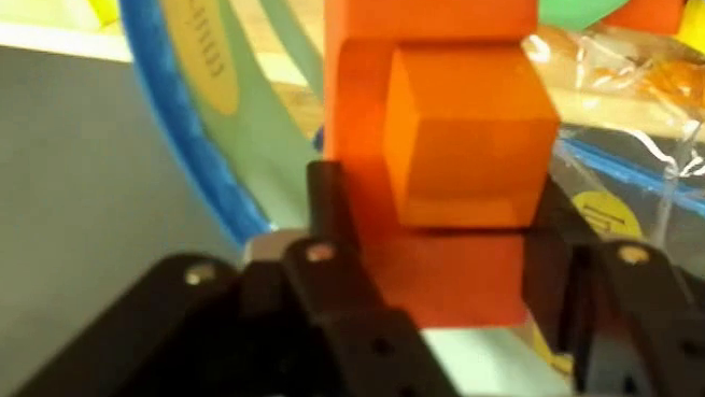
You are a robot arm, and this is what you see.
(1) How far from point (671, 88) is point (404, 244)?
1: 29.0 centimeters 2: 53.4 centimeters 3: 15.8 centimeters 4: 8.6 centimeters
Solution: 1
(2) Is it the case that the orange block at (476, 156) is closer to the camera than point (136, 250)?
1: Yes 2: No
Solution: 1
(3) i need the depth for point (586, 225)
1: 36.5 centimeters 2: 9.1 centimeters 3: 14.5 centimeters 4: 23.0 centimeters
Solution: 3
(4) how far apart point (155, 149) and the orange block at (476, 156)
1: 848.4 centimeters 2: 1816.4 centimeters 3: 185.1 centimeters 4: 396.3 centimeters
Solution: 3
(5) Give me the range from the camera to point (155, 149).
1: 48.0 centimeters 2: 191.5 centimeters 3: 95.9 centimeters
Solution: 2
